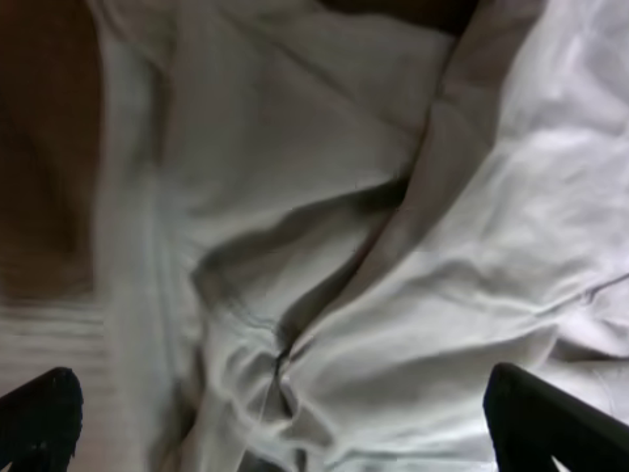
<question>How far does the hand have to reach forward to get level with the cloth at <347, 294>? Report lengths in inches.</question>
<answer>Roughly 1.0 in</answer>
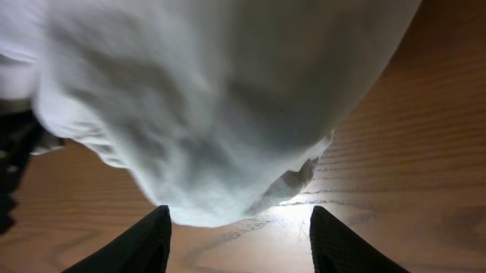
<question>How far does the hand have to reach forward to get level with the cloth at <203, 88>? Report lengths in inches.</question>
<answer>Roughly 1.2 in</answer>
